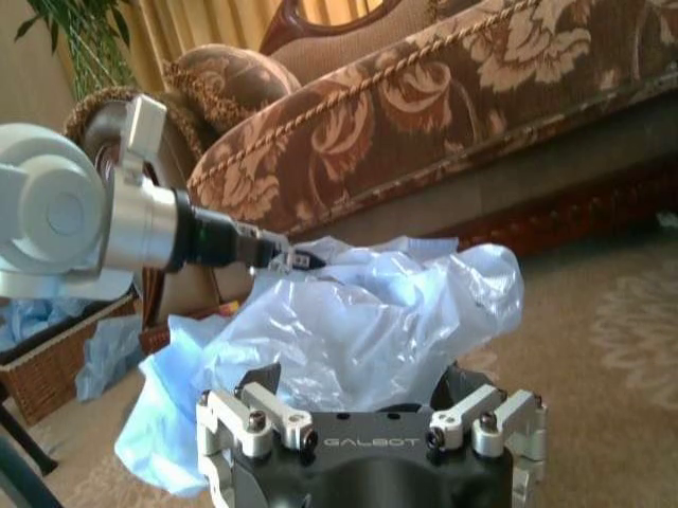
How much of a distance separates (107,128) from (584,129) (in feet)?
3.52

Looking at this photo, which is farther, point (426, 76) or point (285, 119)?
point (285, 119)

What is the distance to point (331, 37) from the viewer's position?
1537 millimetres

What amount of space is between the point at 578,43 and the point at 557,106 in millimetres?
83

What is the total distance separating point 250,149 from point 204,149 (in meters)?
0.23

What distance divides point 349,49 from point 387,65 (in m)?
0.93

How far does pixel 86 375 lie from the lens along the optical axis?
3.862 feet

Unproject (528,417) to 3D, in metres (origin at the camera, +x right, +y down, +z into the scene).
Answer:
(0.078, 0.050, 0.144)

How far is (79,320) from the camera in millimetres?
1249

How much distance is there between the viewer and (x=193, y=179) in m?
0.78

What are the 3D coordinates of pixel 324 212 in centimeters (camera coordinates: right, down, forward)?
(-3.7, -7.6, 72.5)

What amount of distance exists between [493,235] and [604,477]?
416 mm

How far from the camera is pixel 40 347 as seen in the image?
45.65 inches

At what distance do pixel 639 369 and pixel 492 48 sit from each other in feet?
1.51

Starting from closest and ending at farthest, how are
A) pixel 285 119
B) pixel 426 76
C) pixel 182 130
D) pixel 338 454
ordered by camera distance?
pixel 338 454, pixel 426 76, pixel 285 119, pixel 182 130

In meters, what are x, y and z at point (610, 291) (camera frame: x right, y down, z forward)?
(0.534, 0.047, 0.678)

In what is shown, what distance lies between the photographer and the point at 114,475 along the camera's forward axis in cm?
75.8

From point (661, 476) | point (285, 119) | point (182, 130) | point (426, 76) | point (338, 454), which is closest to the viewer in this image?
point (338, 454)

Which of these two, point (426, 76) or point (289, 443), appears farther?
point (426, 76)

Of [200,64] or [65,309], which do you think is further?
[65,309]

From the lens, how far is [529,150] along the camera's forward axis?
2.319 feet

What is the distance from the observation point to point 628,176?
69.7cm

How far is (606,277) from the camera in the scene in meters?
0.72
